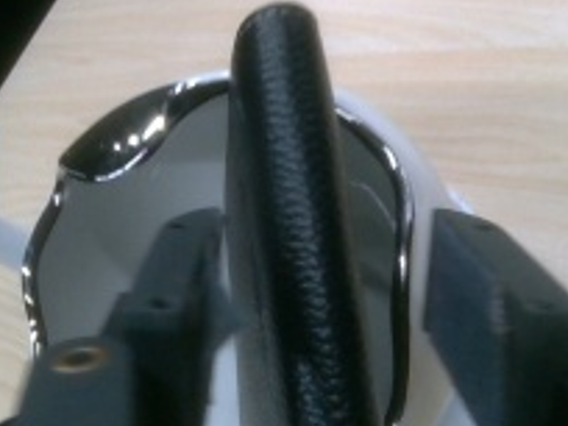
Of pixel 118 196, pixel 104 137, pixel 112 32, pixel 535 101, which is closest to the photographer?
pixel 104 137

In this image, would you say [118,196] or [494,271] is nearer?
[494,271]

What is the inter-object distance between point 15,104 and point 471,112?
413mm

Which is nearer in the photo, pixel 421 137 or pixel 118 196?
pixel 118 196

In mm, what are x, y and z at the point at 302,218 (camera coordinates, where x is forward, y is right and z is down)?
(90, 3, 1)

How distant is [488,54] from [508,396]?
230 millimetres

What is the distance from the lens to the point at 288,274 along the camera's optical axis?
0.293ft

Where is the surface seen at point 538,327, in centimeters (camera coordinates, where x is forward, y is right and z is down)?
(7.3, 3.1, 1.4)

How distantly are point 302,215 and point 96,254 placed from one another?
0.466ft

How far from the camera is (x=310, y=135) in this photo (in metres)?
0.092

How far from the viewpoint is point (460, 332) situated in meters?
0.091

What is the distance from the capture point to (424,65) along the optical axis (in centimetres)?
29.3

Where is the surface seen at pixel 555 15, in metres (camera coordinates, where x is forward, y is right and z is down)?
(0.267, 0.119, -0.086)

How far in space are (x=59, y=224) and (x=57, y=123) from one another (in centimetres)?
29.9

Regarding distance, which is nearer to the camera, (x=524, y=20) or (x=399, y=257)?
(x=399, y=257)

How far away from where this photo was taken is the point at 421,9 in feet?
1.023

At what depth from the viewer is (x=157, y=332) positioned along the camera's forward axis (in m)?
0.075

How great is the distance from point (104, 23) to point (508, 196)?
1.266 feet

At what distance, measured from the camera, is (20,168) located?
1.518 feet

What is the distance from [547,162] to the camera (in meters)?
0.236

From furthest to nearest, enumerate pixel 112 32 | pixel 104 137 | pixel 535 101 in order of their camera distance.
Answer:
pixel 112 32 > pixel 535 101 > pixel 104 137

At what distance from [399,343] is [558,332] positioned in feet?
0.221

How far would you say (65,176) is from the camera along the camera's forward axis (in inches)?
7.26
